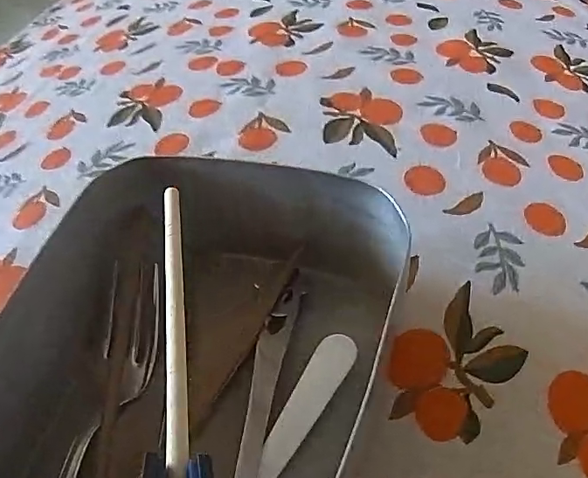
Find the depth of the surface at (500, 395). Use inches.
7.1
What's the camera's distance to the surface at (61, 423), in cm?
18.4
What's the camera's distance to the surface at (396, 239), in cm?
17.7
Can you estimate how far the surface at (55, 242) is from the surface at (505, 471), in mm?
178
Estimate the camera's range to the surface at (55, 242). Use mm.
181
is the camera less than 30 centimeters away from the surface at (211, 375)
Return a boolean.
true
